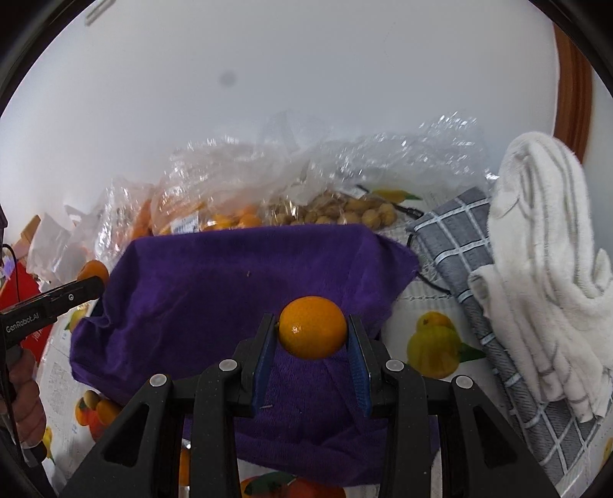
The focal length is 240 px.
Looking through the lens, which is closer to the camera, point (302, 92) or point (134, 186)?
point (302, 92)

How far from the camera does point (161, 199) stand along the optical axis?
286mm

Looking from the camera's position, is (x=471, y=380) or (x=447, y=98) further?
(x=447, y=98)

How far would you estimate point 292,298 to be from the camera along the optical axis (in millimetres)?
222

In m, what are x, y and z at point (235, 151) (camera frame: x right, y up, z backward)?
(-0.097, 0.141, -0.269)

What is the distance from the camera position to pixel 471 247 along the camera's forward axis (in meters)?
0.19

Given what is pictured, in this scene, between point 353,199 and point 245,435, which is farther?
point 353,199

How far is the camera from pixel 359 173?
0.689 feet

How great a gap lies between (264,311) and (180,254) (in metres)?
0.14

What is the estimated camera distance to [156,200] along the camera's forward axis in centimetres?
29.0

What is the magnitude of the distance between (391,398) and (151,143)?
45.6 cm

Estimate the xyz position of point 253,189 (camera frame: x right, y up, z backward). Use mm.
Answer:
(-72, 89, -279)

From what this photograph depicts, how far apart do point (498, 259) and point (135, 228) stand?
1.506ft

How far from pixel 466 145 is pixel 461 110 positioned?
0.14 meters

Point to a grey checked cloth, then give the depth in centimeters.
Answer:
(458, 256), 18.9 centimeters

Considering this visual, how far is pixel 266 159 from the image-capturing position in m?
0.27

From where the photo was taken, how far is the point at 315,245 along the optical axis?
0.789 ft

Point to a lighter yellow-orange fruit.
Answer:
(312, 331)

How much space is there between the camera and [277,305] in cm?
21.8
